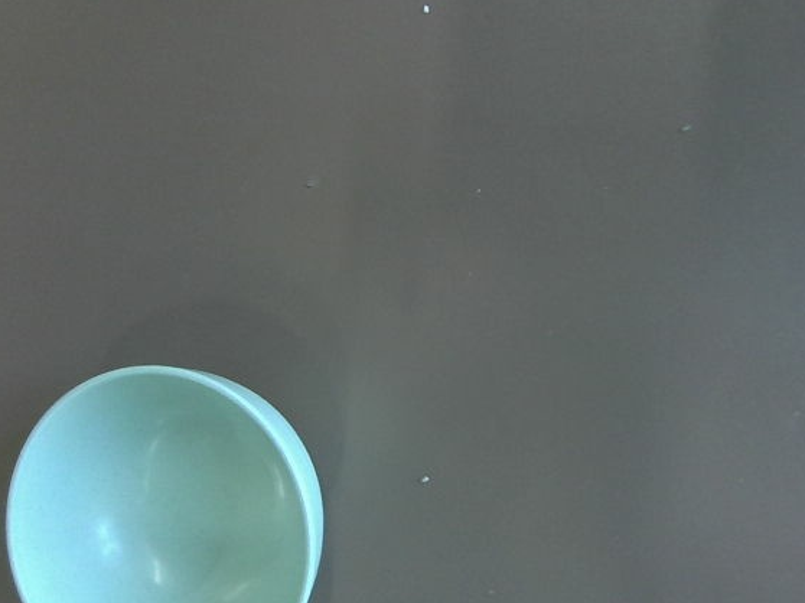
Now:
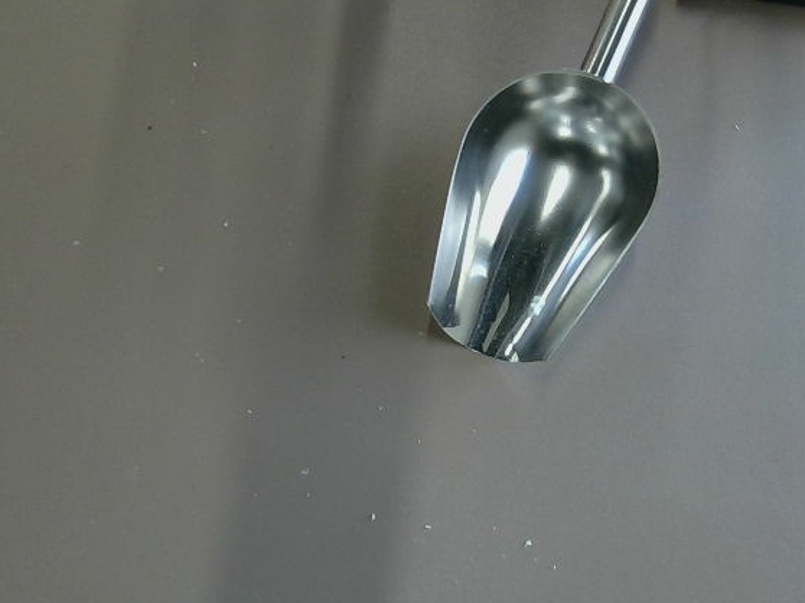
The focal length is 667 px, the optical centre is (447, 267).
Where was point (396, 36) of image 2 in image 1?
out of view
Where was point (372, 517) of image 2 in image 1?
out of view
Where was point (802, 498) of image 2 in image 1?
out of view
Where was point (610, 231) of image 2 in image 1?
out of view
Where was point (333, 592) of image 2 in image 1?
out of view
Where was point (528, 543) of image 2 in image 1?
out of view
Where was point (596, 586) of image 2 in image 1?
out of view
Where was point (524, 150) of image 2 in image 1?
out of view
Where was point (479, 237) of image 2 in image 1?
out of view
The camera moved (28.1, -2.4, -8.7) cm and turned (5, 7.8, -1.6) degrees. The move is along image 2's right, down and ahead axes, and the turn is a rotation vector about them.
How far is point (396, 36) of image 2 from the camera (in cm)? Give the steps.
Same point in image 1: out of view, so can't triangulate
Depth by eye: about 37.8 cm
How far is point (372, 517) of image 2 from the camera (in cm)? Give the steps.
Same point in image 1: out of view, so can't triangulate
Depth by eye: about 35.0 cm
